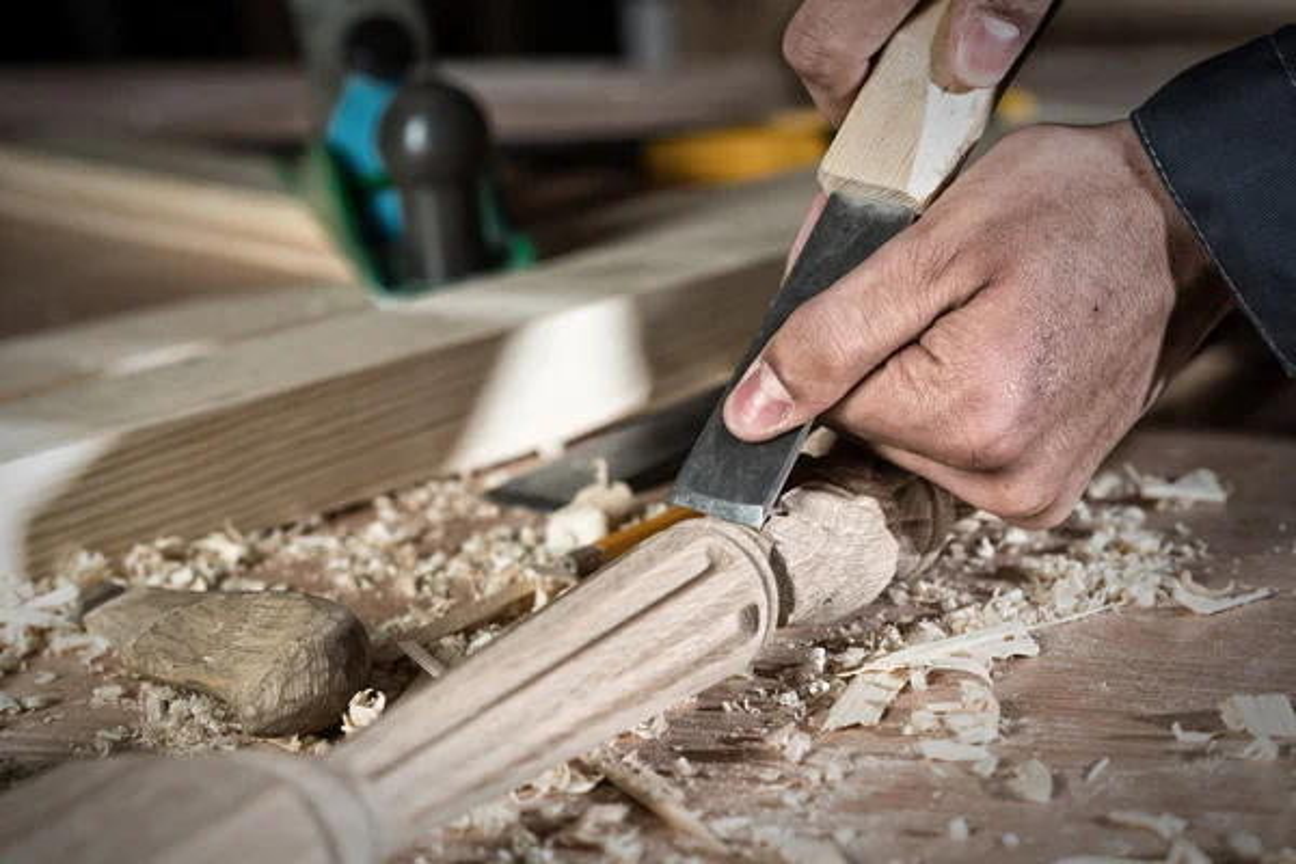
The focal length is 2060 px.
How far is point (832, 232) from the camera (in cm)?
51.0
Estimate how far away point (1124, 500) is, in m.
0.592
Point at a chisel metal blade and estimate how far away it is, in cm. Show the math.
Pixel: (767, 463)
Endpoints: (711, 515), (871, 199)
Size in the image = √((871 − 711)² + (515 − 199)²) = 354 px
True size ≈ 8.5 cm
Distance = focal length × true size ÷ size in the image = 2060 × 8.5 ÷ 354 = 49.5 cm
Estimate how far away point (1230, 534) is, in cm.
56.6
